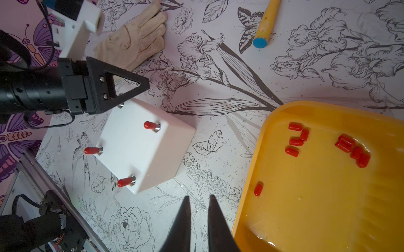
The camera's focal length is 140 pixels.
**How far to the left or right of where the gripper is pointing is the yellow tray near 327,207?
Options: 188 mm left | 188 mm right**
188 mm right

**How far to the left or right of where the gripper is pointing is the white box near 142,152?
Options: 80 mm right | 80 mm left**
80 mm left

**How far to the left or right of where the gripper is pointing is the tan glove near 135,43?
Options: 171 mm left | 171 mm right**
171 mm left

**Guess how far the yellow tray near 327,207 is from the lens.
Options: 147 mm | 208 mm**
208 mm

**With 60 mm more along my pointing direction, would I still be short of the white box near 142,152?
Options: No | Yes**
Yes

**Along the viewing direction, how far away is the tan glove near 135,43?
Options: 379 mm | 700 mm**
379 mm

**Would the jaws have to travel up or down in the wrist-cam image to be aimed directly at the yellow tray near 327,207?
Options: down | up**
down

